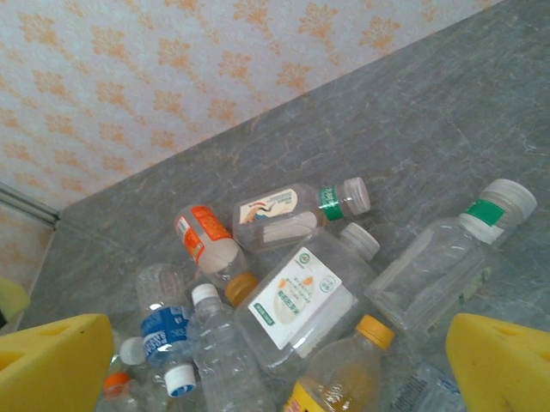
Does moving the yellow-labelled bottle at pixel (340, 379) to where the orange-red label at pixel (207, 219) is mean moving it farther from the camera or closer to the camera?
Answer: farther
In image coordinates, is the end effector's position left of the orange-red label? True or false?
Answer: false
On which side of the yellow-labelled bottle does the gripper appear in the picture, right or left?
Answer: left
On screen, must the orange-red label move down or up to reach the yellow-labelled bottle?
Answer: down
